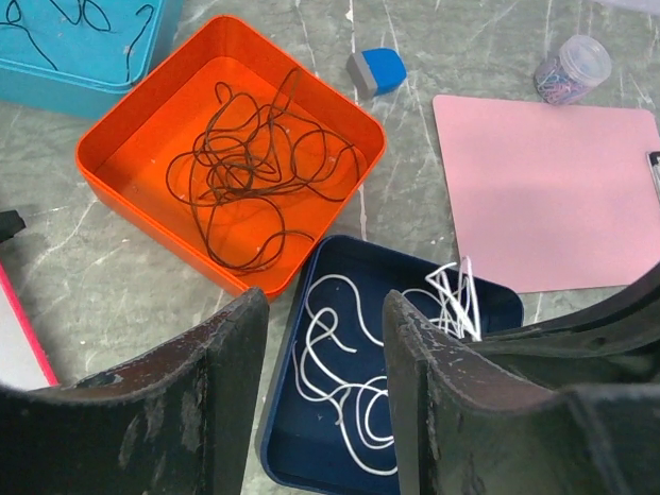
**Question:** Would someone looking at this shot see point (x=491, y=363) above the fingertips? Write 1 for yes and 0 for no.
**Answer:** 0

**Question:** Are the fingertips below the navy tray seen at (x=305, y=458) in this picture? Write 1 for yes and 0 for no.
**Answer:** 0

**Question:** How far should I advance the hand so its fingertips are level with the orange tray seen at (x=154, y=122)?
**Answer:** 25.1 cm

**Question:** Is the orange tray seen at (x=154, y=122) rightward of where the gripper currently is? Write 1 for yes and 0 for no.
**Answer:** 0

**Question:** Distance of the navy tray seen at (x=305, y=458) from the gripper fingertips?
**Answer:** 26.1 cm

